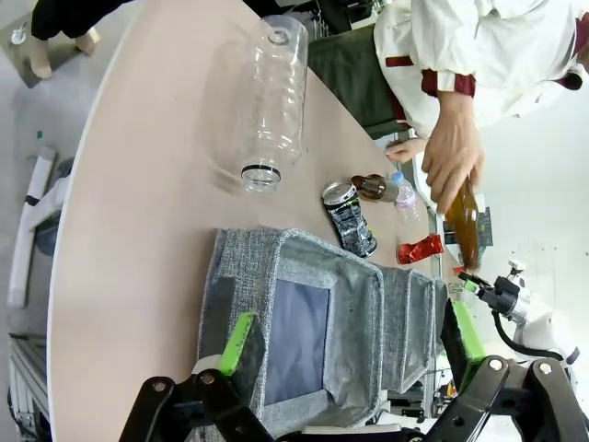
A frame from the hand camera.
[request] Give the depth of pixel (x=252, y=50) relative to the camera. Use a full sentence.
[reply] The distance from the camera to pixel (x=252, y=50) is 42.0 cm.
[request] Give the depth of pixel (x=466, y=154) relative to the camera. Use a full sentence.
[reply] The distance from the camera to pixel (x=466, y=154) is 43.4 cm.
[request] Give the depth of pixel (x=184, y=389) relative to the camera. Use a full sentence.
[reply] The distance from the camera to pixel (x=184, y=389) is 9.7 cm.
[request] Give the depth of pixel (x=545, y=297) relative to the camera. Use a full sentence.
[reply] The distance from the camera to pixel (x=545, y=297) is 278.0 cm.
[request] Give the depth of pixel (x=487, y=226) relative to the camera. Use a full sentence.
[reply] The distance from the camera to pixel (x=487, y=226) is 261.2 cm.
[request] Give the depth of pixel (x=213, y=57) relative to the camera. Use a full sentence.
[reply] The distance from the camera to pixel (x=213, y=57) is 35.5 cm.
